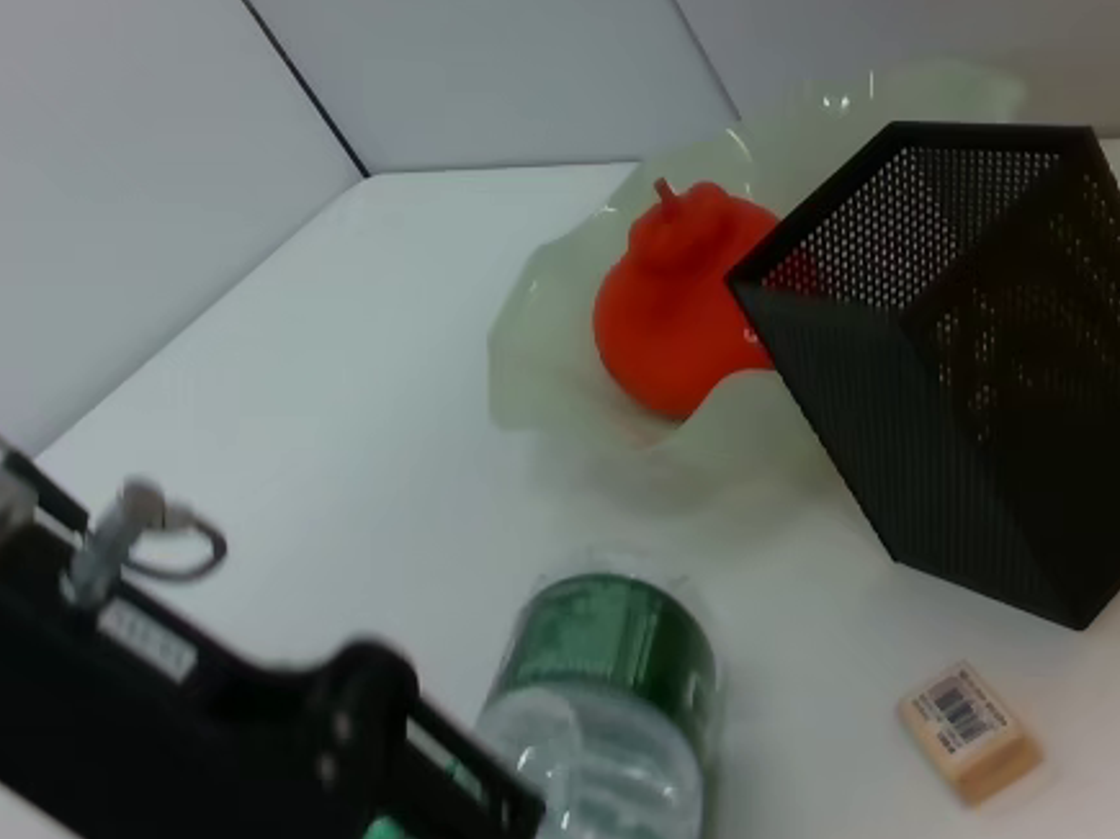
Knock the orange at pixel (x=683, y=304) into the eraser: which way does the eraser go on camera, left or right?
right
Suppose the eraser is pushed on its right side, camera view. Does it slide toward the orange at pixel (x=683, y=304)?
yes
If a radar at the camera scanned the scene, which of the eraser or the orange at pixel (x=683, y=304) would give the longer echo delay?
the orange
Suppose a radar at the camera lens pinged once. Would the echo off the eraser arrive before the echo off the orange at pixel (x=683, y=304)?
yes
